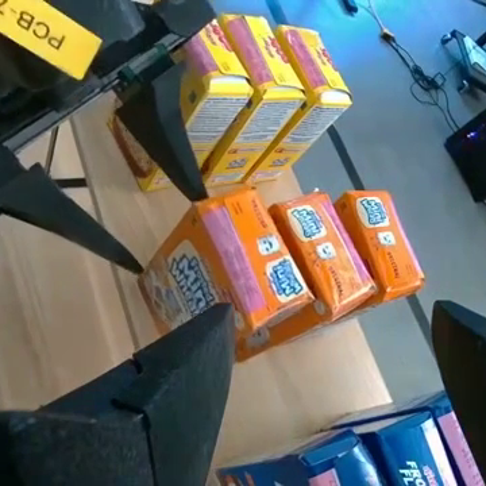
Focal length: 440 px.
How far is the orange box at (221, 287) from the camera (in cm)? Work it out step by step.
Real span ≈ 7.2 cm
Edge pixels: (184, 216), (246, 334)
Span in the image = √((246 - 184)² + (334 - 216)²) = 133 px
Depth = focal length × real span / span in the image = 440 × 7.2 / 133 = 23.8 cm
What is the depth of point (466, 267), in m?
2.351
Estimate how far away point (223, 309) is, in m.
0.100
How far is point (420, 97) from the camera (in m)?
2.980
